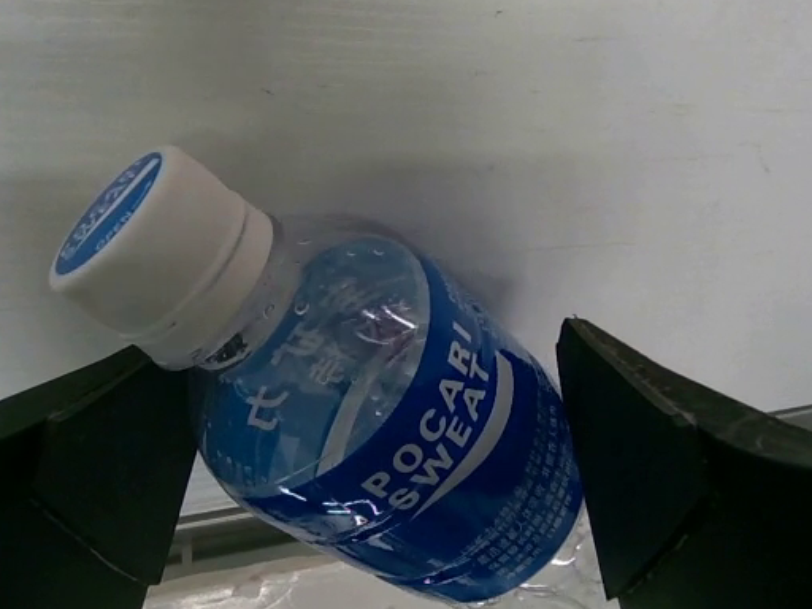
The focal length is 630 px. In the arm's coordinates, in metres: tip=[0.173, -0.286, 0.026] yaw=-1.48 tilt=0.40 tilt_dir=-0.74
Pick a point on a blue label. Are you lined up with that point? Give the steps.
Blue label: pixel (443, 490)
Going straight down, the gripper lands at: (385, 329)
Gap right in the picture ~ -0.003 m
Gap up in the picture ~ 0.005 m (measured parallel to the ground, though from here the point appears below the landing spot)
Picture right, in the arm's axes = (cos(yaw), sin(yaw)) = (cos(-1.48), sin(-1.48)) = (0.091, -0.996)
Picture up, in the arm's axes = (-sin(yaw), cos(yaw)) = (0.996, 0.091)
Move = gap right * picture right + gap up * picture up = -0.003 * (0.091, -0.996) + 0.005 * (0.996, 0.091) = (0.005, 0.003) m
Goal = tip + move = (0.173, -0.286) + (0.005, 0.003) = (0.178, -0.283) m
Length of the move = sqrt(0.005**2 + 0.003**2) = 0.006 m
Lined up (within 0.02 m)? 0.006 < 0.02, so yes
